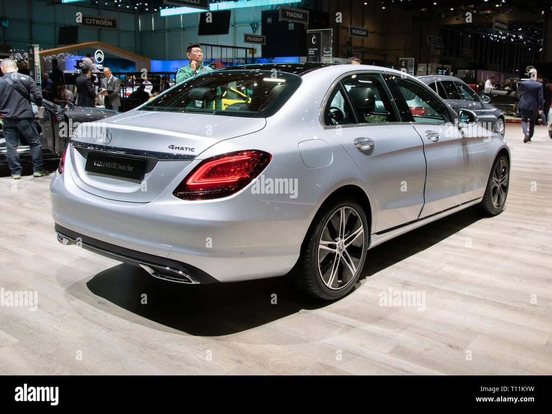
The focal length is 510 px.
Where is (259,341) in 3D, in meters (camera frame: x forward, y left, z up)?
(2.69, 0.09, -0.71)

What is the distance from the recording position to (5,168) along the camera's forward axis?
8.19 m

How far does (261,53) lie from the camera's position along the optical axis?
2850 cm

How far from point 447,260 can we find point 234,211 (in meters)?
2.31

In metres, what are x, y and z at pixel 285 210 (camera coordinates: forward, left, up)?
(2.65, -0.05, -0.02)

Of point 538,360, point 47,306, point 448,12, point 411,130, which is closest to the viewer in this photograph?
point 538,360

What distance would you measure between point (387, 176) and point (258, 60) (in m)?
28.1

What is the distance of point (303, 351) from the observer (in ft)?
8.45

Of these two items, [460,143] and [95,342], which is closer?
[95,342]

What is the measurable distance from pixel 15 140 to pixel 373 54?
88.2 feet

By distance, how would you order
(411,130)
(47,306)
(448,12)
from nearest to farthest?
(47,306)
(411,130)
(448,12)

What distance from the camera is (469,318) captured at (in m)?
3.01

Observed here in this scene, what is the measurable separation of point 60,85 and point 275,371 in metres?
12.2

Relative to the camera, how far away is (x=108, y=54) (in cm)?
3668

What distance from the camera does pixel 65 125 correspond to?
26.1 ft

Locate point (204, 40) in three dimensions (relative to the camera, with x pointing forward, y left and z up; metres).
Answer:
(43.23, 6.13, 14.24)

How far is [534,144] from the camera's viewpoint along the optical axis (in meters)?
13.1

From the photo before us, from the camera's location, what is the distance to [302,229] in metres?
2.77

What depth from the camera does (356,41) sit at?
105ft

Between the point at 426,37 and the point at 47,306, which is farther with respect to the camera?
the point at 426,37

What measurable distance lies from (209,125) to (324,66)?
1.07m

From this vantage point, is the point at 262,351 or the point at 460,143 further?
the point at 460,143

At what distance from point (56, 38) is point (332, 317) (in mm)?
44383
